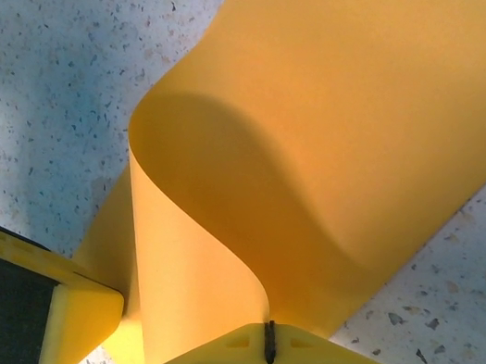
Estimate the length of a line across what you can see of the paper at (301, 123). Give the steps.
True size: about 9.6 cm
Opposite edges: (208, 30), (421, 244)
Size in the image = sqrt((421 - 208)^2 + (244 - 30)^2) = 302 px
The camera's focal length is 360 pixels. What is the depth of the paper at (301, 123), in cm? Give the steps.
Distance from the camera = focal length * true size / size in the image = 360 * 9.6 / 302 = 11.4 cm
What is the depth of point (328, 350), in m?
0.075
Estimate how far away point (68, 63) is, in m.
0.154
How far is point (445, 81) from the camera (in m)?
0.092
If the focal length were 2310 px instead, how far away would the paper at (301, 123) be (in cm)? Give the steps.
Distance from the camera = focal length * true size / size in the image = 2310 * 9.6 / 302 = 73.4 cm
